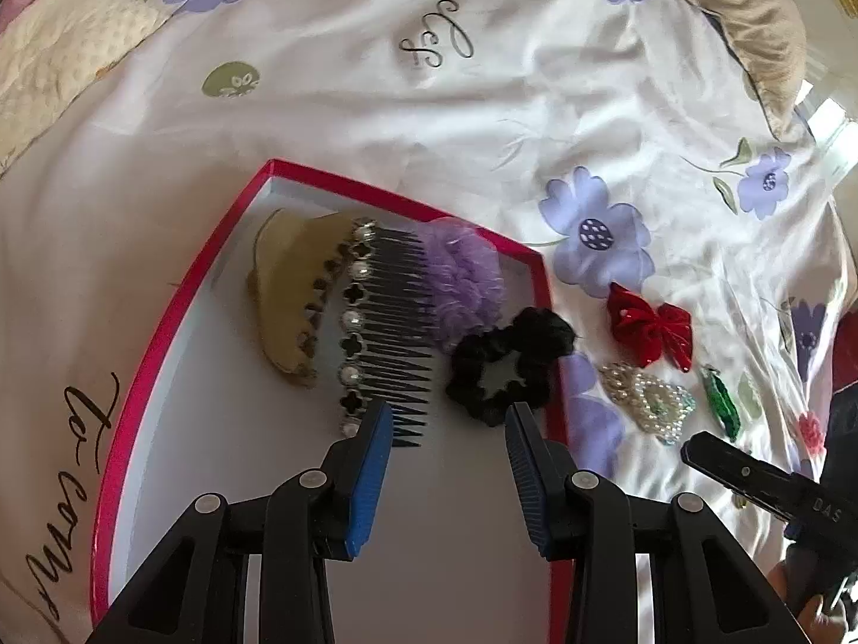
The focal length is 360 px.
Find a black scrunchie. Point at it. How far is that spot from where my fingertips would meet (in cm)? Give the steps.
Where the fingertips would meet: at (447, 412), depth: about 13.1 cm
Black scrunchie: at (539, 333), depth: about 19.8 cm
Forward = object depth - fingertip depth = 19.8 - 13.1 = 6.7 cm
Right of the fingertips: about 5.1 cm
Down from the fingertips: about -2.6 cm
Straight-line distance = sqrt(forward^2 + right^2 + down^2) = sqrt(6.7^2 + 5.1^2 + (-2.6)^2) = 8.8 cm
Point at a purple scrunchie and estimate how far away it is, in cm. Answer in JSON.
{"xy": [463, 272], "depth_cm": 21.5}
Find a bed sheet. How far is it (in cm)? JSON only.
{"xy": [522, 82], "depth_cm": 34.0}
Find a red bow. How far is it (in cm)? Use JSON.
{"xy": [637, 327], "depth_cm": 29.7}
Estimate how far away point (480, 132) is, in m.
0.320
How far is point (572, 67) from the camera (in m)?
0.335
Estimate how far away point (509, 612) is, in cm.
13.9
